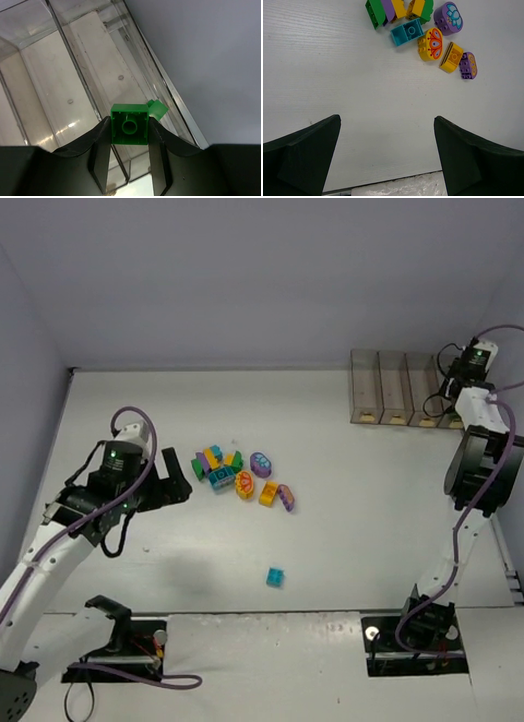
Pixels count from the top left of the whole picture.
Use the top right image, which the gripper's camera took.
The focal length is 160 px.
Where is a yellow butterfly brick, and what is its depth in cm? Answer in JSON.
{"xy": [431, 42], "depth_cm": 31.2}
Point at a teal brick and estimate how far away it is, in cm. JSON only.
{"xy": [406, 32], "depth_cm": 29.2}
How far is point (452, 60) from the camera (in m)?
0.352
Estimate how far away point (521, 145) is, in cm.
49.5
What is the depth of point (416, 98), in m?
0.351
